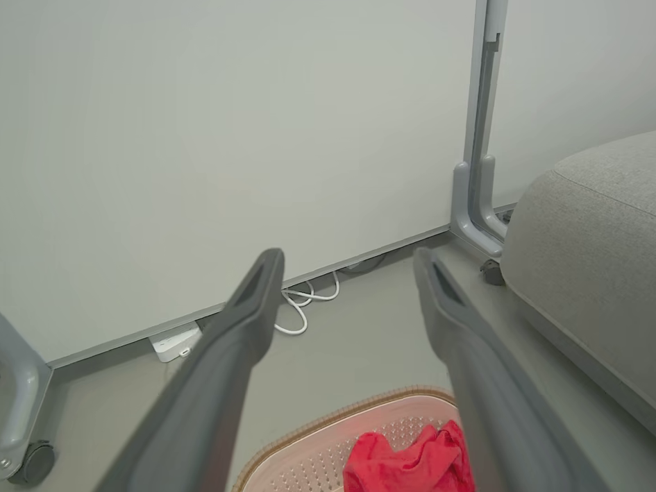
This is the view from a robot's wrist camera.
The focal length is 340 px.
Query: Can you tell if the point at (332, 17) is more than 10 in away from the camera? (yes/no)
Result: Yes
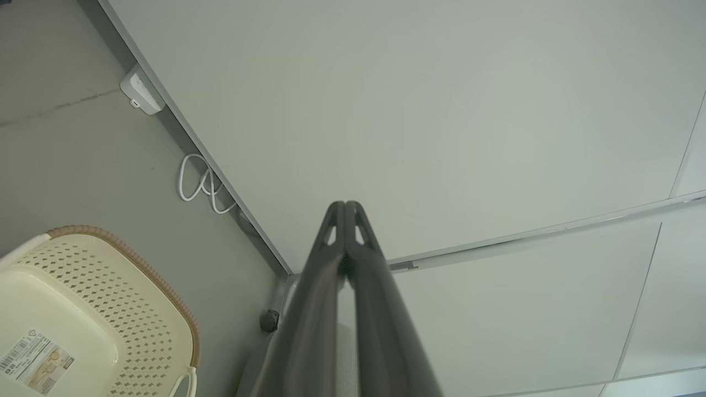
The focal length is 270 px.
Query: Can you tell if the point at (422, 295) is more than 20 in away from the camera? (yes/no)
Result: Yes
